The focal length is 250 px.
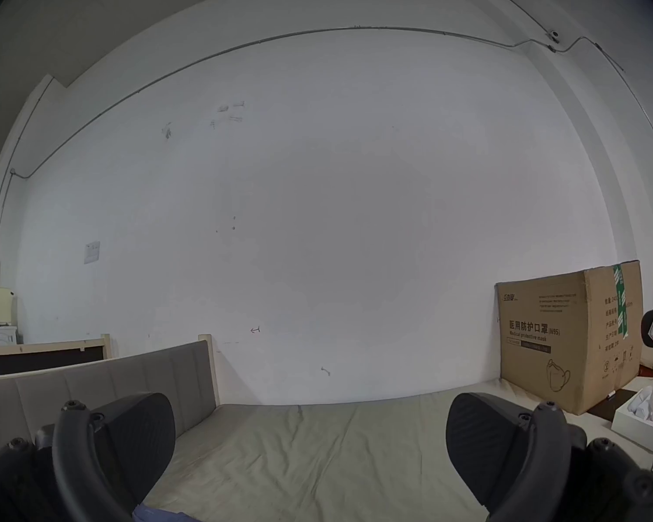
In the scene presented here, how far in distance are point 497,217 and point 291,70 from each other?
165.3cm

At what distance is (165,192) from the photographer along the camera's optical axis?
135.1cm

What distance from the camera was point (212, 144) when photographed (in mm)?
1381

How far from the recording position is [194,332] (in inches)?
46.49

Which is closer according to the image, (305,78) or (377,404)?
(377,404)

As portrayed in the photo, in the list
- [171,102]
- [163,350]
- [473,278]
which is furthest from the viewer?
[171,102]

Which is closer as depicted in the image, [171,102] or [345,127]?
[345,127]

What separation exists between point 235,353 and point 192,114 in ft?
5.532

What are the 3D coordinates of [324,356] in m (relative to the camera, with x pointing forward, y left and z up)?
(1.121, 0.006, -0.451)

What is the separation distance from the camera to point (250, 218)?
4.154 feet

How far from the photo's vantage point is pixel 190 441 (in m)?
0.664

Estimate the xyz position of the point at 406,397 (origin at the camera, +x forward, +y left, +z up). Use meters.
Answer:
(1.020, -0.390, -0.636)

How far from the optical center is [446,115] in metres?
1.294

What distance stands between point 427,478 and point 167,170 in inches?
79.17

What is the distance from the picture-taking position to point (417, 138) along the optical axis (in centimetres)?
128.3

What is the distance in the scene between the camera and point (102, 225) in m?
1.370

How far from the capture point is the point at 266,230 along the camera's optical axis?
4.096ft

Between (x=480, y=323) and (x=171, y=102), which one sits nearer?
(x=480, y=323)

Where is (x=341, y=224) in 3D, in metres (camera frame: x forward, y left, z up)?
(1.226, -0.078, 0.183)

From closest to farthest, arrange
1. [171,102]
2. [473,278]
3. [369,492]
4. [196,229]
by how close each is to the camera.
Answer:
[369,492]
[473,278]
[196,229]
[171,102]

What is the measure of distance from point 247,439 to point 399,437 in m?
0.541

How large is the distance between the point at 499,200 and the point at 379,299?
2.991ft

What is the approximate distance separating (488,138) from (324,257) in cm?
129.8
